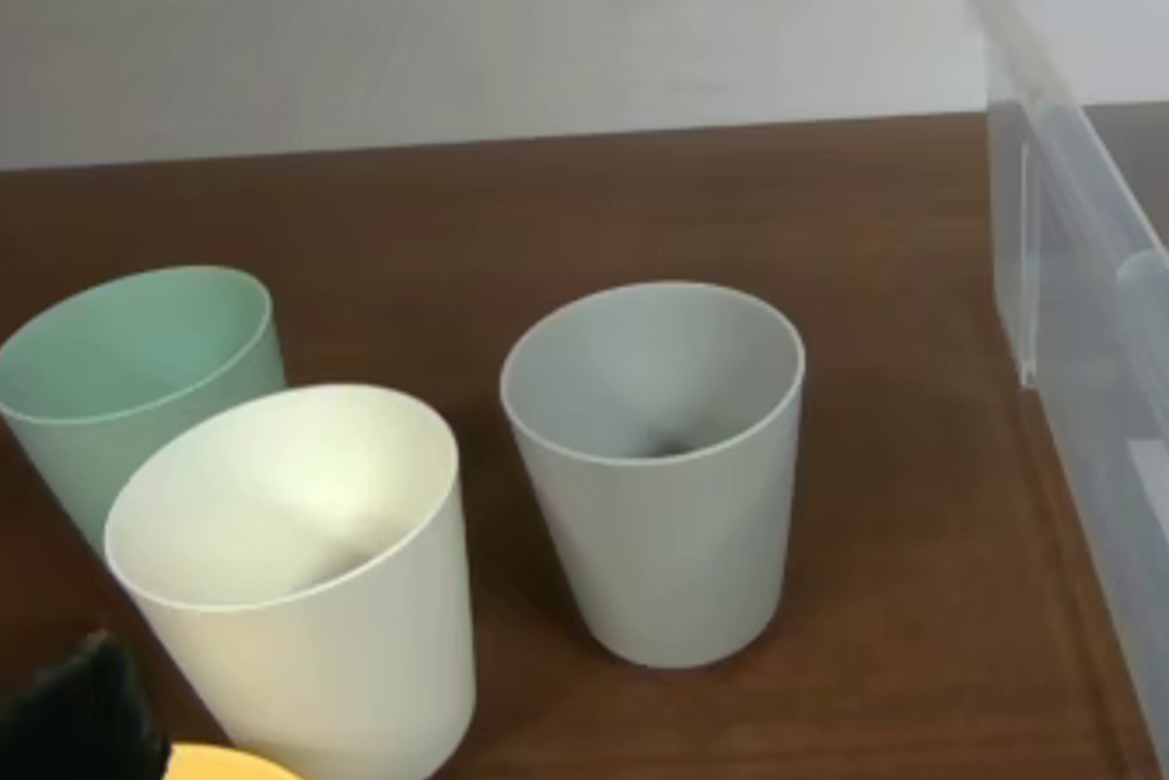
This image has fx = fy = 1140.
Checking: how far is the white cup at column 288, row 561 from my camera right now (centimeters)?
30.2 cm

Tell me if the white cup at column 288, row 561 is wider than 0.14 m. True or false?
False

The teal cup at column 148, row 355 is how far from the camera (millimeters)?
354 mm

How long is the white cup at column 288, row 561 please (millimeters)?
100 mm

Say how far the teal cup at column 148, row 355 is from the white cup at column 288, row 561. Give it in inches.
3.8 in

